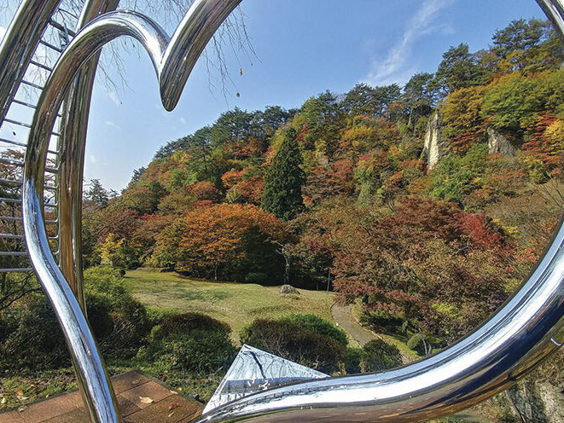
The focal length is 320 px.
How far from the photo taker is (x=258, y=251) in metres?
11.6

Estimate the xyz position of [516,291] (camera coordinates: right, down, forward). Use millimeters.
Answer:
(248, 84, 343)

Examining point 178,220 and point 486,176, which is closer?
point 486,176

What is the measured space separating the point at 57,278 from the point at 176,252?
1110 centimetres

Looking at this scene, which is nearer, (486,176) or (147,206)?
(486,176)

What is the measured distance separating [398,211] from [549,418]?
505 centimetres

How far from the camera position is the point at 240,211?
1139 cm

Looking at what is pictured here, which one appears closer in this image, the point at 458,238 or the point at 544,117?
the point at 458,238

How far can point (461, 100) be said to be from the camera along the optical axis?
13.6m

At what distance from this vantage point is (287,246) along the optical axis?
10.9 meters

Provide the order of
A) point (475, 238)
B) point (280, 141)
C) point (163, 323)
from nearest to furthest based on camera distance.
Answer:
point (163, 323) < point (475, 238) < point (280, 141)

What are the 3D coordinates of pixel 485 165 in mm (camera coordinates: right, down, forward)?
(6690, -1498, 10621)

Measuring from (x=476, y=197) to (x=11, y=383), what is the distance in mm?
10566

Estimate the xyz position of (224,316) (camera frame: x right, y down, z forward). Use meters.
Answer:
(-1.34, 2.46, 7.54)

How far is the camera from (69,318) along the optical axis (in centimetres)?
91

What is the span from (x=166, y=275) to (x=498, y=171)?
1130 cm

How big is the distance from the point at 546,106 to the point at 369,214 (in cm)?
706

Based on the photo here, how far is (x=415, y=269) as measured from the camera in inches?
224

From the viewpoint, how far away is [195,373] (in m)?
4.17

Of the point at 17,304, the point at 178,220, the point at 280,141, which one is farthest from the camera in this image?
the point at 280,141

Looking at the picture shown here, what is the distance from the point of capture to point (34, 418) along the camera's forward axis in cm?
223

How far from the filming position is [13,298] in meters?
4.34

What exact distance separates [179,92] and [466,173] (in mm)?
11864
